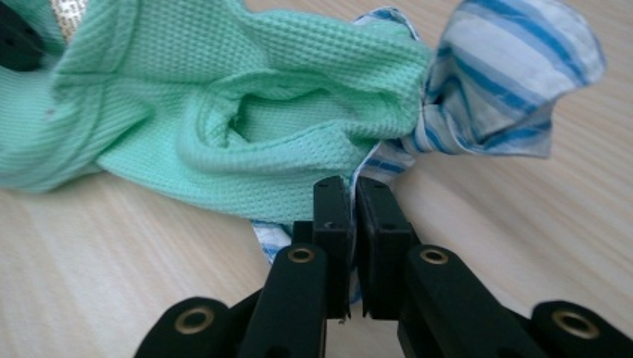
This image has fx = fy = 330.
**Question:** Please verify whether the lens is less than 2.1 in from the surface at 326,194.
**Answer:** no

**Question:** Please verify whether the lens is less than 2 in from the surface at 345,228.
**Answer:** no

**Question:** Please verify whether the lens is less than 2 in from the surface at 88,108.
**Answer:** no

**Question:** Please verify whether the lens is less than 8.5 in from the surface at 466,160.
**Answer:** yes

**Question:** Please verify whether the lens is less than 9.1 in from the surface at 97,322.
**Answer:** yes

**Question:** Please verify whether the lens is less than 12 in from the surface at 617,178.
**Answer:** yes

